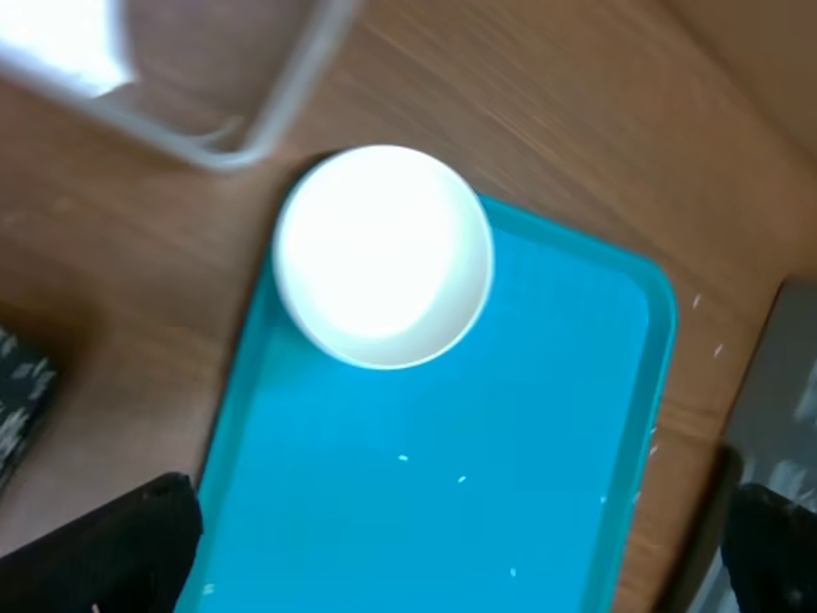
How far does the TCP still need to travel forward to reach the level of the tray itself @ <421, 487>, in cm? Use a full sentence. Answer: The gripper's remaining advance to be level with the tray itself @ <421, 487> is 20.5 cm.
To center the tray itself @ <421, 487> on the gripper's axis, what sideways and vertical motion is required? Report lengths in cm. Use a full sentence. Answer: It's 2.7 cm left and 19.6 cm down in the gripper's frame.
